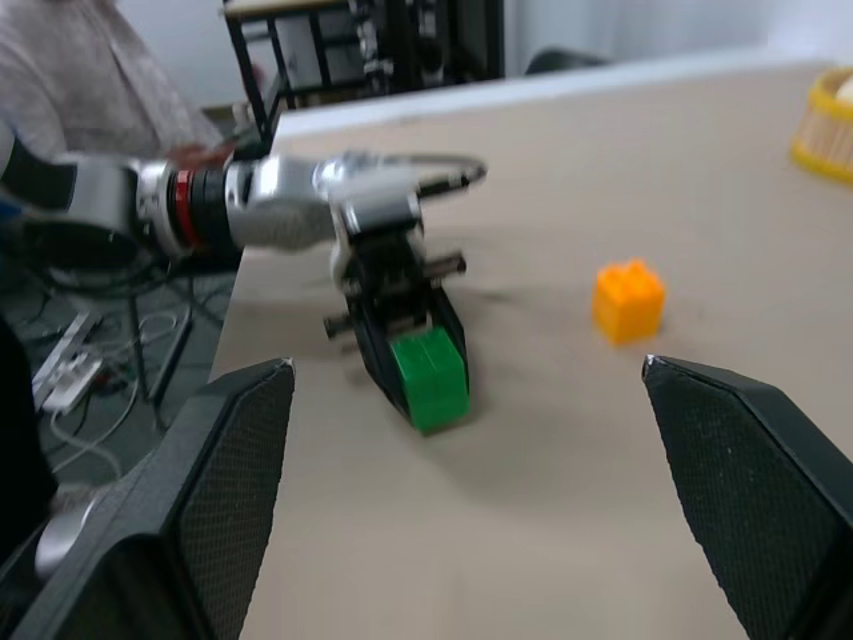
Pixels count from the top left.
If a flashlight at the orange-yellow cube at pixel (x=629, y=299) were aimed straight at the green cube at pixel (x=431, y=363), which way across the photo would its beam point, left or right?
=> left
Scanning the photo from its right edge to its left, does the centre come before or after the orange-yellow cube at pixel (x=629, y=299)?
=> after
